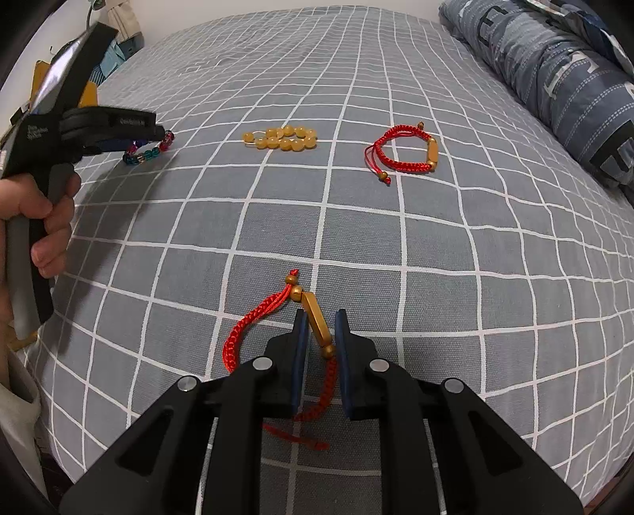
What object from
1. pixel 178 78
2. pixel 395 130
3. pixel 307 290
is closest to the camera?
pixel 307 290

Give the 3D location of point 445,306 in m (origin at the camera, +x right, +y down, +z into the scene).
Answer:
(0.067, 0.027, 0.121)

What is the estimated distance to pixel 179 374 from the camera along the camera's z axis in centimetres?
10.4

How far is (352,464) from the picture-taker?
0.08 m

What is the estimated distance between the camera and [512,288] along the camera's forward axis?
0.403 ft

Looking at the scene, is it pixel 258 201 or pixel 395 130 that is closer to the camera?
pixel 258 201

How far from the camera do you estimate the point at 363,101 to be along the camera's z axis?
232 millimetres

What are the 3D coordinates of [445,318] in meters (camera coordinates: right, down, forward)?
(0.066, 0.033, 0.118)

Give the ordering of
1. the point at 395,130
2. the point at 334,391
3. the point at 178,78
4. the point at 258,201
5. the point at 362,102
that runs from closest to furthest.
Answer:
the point at 334,391 → the point at 258,201 → the point at 395,130 → the point at 362,102 → the point at 178,78

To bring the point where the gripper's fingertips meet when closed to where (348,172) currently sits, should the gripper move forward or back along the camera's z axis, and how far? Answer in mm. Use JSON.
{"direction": "forward", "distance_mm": 36}

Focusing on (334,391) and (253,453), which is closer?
(253,453)

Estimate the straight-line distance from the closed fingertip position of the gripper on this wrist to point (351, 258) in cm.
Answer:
3.9

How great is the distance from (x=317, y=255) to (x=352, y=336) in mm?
57

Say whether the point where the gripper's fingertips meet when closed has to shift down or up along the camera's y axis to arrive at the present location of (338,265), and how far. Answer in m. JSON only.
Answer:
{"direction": "up", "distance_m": 0.032}

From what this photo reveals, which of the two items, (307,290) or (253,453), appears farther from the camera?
(307,290)

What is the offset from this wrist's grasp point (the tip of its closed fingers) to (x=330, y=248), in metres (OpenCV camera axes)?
(0.003, -0.042, 0.008)

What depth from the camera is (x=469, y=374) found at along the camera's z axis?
10.3cm

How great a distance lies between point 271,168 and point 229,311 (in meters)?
0.11

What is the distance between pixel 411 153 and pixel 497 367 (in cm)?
16.8

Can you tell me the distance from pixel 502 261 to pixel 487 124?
0.697ft

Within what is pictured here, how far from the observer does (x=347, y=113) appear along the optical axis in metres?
0.21

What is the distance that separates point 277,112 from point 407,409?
26.0 cm

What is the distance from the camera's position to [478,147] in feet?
0.62

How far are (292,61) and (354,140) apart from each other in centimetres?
31.6

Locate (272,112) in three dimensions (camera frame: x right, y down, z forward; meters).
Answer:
(-0.053, -0.150, 0.216)

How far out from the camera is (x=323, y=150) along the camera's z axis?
0.587 ft

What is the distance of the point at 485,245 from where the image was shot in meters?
0.14
